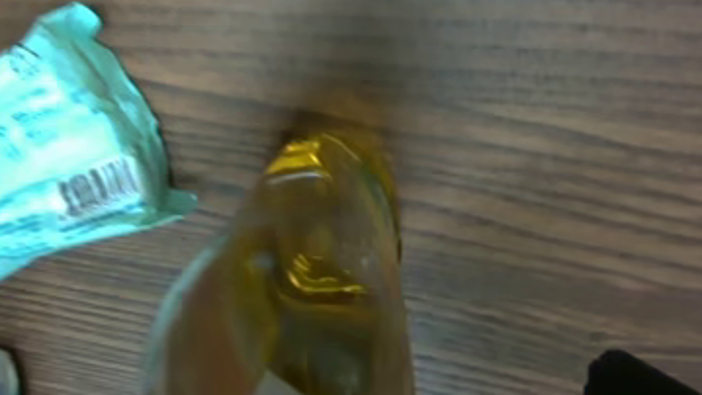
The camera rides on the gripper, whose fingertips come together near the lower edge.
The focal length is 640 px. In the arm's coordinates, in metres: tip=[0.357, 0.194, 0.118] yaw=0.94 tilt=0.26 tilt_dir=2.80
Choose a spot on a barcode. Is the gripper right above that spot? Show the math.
Barcode: pixel (100, 188)
Where the gripper would land: (331, 185)
Gap right in the picture ≈ -0.073 m
Gap up in the picture ≈ 0.002 m
Picture right, in the arm's axes = (cos(yaw), sin(yaw)) = (cos(0.94), sin(0.94)) = (0.590, 0.808)
Picture up, in the arm's axes = (-sin(yaw), cos(yaw)) = (-0.808, 0.590)
Move = gap right × picture right + gap up × picture up = -0.073 × (0.590, 0.808) + 0.002 × (-0.808, 0.590) = (-0.045, -0.058) m
Target = tip + move = (0.357, 0.194) + (-0.045, -0.058) = (0.312, 0.136) m
Distance to move = √((-0.045)² + (-0.058)²) = 0.073 m
Lined up (within 0.02 m)? 0.073 ≥ 0.02, so no
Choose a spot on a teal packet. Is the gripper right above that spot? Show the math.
Teal packet: pixel (22, 176)
Where the gripper would land: (331, 185)
Gap right in the picture ≈ -0.098 m
Gap up in the picture ≈ 0.007 m
Picture right, in the arm's axes = (cos(yaw), sin(yaw)) = (cos(0.94), sin(0.94)) = (0.590, 0.808)
Picture up, in the arm's axes = (-sin(yaw), cos(yaw)) = (-0.808, 0.590)
Move = gap right × picture right + gap up × picture up = -0.098 × (0.590, 0.808) + 0.007 × (-0.808, 0.590) = (-0.063, -0.075) m
Target = tip + move = (0.357, 0.194) + (-0.063, -0.075) = (0.294, 0.119) m
Distance to move = √((-0.063)² + (-0.075)²) = 0.098 m
Lined up (within 0.02 m)? 0.098 ≥ 0.02, so no
